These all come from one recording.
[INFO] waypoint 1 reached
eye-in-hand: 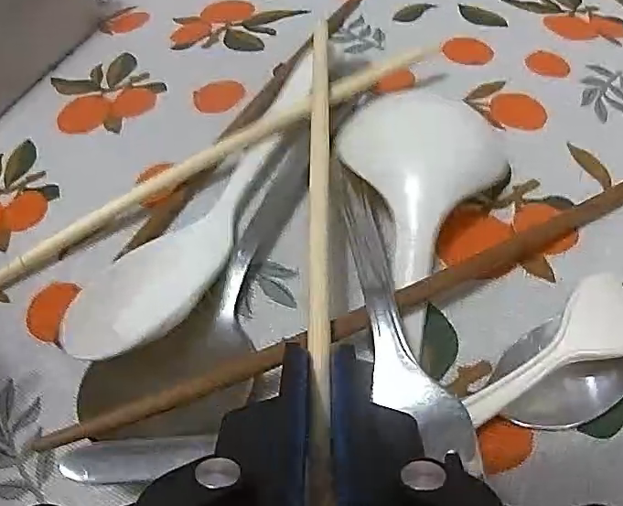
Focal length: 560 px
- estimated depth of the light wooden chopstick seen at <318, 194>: 15.2 centimeters
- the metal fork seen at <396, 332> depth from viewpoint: 13.3 centimeters
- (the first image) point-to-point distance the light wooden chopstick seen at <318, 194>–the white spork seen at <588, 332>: 7.9 centimeters
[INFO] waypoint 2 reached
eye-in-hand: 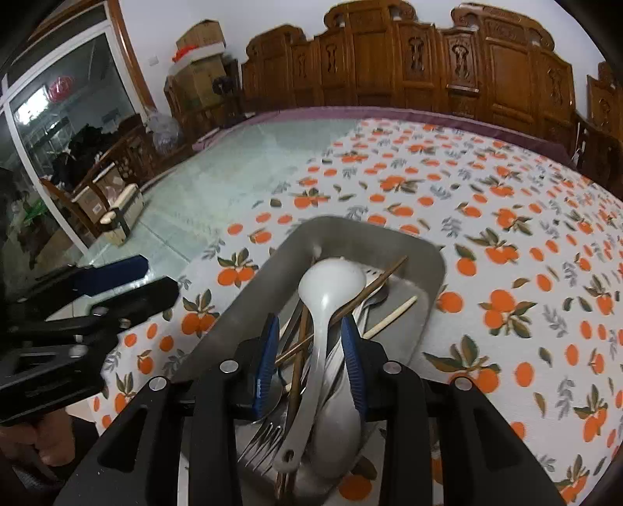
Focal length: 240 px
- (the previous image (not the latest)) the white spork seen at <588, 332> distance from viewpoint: 12.0 centimeters
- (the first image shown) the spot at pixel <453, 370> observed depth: 13.9 centimeters
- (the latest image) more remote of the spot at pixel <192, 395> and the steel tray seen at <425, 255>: the steel tray seen at <425, 255>
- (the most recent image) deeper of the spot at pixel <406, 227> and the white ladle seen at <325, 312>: the spot at pixel <406, 227>
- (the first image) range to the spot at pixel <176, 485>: 7.6 centimeters
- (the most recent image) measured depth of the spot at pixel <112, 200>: 99.4 centimeters
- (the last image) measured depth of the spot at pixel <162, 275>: 30.2 centimeters
